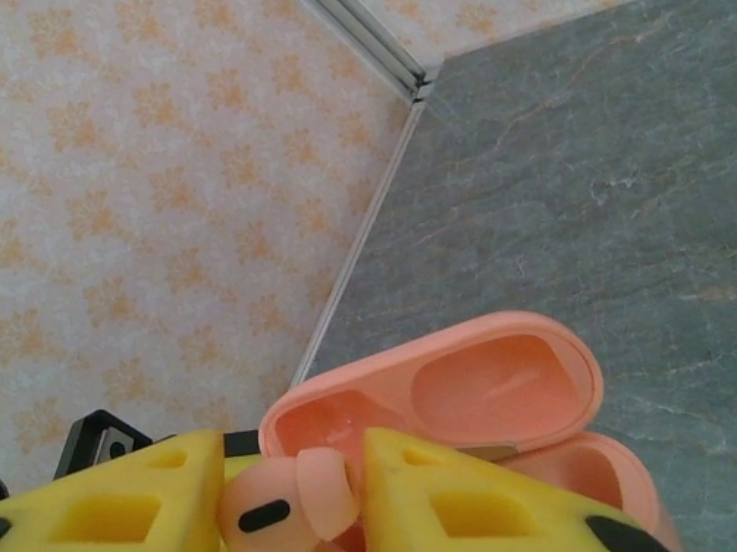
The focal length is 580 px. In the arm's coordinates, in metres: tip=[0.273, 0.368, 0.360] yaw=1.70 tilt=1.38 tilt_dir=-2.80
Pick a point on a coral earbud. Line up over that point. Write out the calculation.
Coral earbud: at (285, 505)
Spot straight below the gripper: (296, 456)
Error right in the picture ≈ 0.001 m
Error up in the picture ≈ -0.009 m
Picture right, in the arm's axes = (cos(yaw), sin(yaw)) = (cos(1.70), sin(1.70)) = (-0.129, 0.992)
Picture up, in the arm's axes = (-sin(yaw), cos(yaw)) = (-0.992, -0.129)
Move = error right × picture right + error up × picture up = 0.001 × (-0.129, 0.992) + (-0.009) × (-0.992, -0.129) = (0.009, 0.002) m
Target = tip + move = (0.273, 0.368) + (0.009, 0.002) = (0.282, 0.370) m
Length of the move = √(0.009² + 0.002²) = 0.009 m
Lined up already (within 0.02 m)? 0.009 < 0.02, so yes
